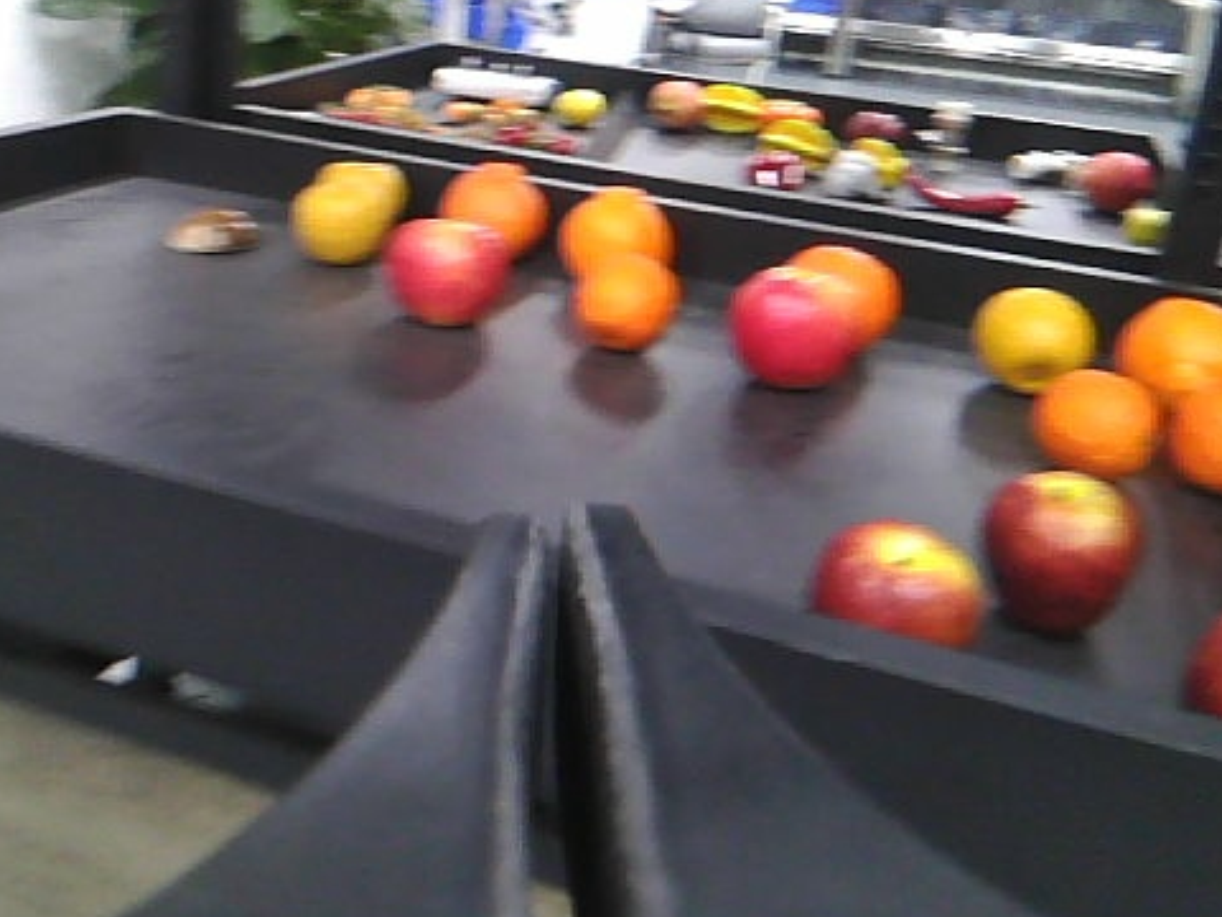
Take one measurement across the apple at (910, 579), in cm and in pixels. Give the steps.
Actual size ≈ 7.2 cm
Edge pixels: (822, 556), (984, 599)
Size in the image = √((984 - 822)² + (599 - 556)²) = 168 px
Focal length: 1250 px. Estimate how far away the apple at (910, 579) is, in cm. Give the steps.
Distance from the camera = focal length · actual size / size in the image = 1250 · 7.2 / 168 = 53.6 cm
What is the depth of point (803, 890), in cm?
6.5
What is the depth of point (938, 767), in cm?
49.9
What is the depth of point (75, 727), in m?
0.748
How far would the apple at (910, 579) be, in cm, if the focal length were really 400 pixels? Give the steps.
Distance from the camera = focal length · actual size / size in the image = 400 · 7.2 / 168 = 17.1 cm
